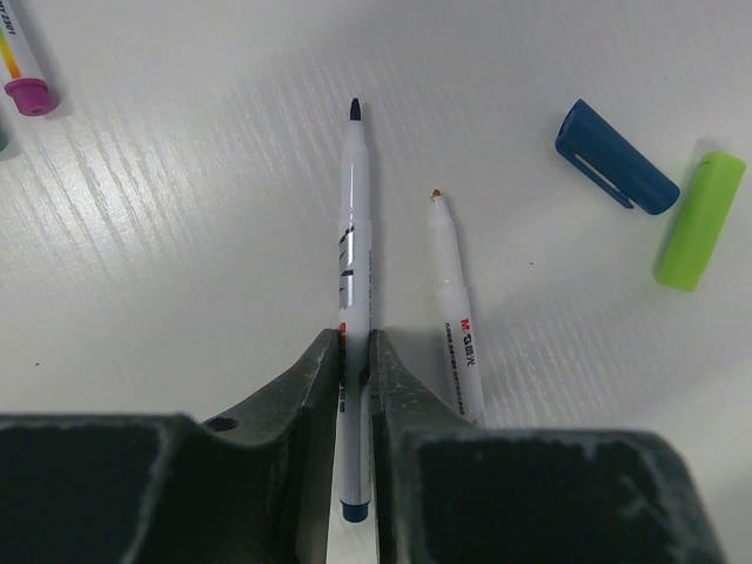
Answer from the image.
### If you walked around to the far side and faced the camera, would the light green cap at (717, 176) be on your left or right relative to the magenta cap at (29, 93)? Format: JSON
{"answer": "left"}

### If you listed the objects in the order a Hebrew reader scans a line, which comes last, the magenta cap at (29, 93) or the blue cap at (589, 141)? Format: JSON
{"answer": "the magenta cap"}

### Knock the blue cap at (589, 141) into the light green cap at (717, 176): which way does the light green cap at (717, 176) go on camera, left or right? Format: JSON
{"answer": "right"}

